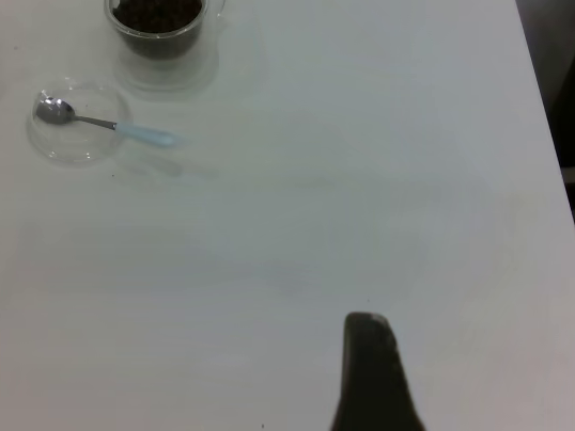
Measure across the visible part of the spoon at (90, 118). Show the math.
Real span ≈ 12.3 cm
Edge pixels: (36, 107), (174, 135)
Span in the image = √((174 - 36)² + (135 - 107)²) = 141 px
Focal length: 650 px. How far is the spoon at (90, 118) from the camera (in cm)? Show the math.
Depth = focal length × real span / span in the image = 650 × 12.3 / 141 = 56.7 cm
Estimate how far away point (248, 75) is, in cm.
60.3
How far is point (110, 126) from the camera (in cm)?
56.9
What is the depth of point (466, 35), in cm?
63.1
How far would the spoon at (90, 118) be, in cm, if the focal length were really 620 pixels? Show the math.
Depth = focal length × real span / span in the image = 620 × 12.3 / 141 = 54.1 cm
